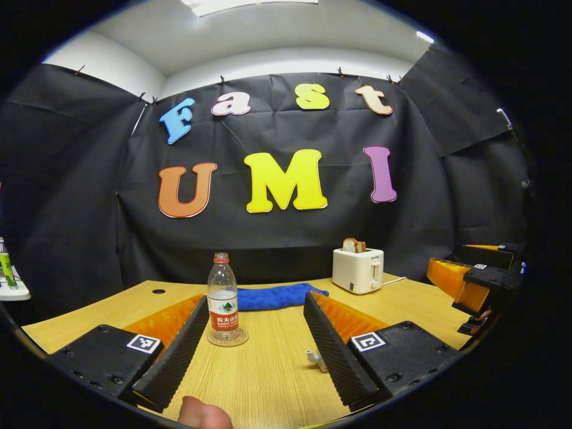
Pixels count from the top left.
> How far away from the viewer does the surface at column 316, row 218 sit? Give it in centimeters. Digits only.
79.1
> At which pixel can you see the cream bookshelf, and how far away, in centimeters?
no cream bookshelf visible
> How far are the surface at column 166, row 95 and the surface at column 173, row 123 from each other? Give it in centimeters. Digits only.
52.4
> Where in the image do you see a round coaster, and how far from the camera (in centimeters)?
column 228, row 339, 29.0 centimeters
